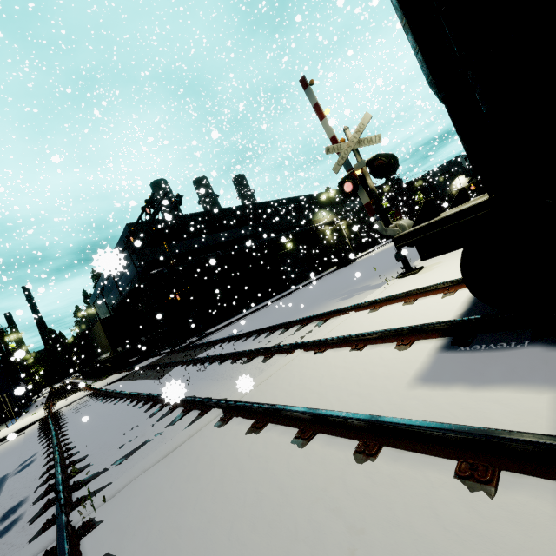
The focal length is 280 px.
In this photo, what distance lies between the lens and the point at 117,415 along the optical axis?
25.2 ft

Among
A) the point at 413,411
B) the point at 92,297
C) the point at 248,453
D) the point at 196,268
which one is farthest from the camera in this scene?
the point at 92,297

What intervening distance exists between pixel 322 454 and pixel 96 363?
3176cm

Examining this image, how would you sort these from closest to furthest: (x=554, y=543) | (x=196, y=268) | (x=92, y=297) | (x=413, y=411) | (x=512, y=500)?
(x=554, y=543) → (x=512, y=500) → (x=413, y=411) → (x=196, y=268) → (x=92, y=297)

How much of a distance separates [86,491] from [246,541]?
128 inches

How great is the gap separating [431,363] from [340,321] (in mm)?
3521

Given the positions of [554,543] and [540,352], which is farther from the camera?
[540,352]

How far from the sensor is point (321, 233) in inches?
1556

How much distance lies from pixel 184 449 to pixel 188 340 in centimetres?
1914

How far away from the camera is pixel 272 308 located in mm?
20828

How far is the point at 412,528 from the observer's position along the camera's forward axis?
152cm

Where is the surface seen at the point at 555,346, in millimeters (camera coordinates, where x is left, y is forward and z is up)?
(-2479, 2482, -609)

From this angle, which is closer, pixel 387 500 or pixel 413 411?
pixel 387 500

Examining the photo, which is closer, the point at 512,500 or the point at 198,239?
the point at 512,500

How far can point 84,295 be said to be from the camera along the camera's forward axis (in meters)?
63.7

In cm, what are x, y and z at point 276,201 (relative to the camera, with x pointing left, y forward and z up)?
(16, 3509, 960)

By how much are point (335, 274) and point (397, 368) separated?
2494cm

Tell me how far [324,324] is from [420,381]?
474 centimetres

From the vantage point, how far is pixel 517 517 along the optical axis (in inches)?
53.6

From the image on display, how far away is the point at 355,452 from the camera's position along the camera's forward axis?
2.25 m

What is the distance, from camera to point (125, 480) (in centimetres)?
342

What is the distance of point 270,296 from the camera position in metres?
30.6

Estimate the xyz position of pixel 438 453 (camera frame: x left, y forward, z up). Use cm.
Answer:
(-109, 189, -119)
